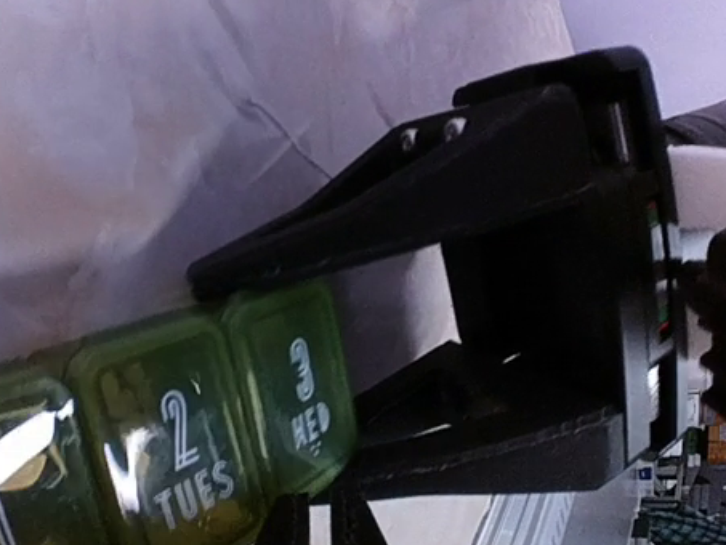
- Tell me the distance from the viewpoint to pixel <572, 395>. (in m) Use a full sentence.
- Seen from the camera, pixel <572, 395> lies at a depth of 0.122 meters.
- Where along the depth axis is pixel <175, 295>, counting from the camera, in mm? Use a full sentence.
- The distance from the camera to pixel <175, 295> is 109 millimeters.
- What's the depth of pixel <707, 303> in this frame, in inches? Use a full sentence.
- From the lens, pixel <707, 303> is about 3.3 inches away.
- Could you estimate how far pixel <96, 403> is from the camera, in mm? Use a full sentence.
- Pixel <96, 403> is at a depth of 67 millimeters.
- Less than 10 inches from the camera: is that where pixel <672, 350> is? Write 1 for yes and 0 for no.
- 1
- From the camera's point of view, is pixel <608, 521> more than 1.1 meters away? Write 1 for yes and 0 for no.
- 0
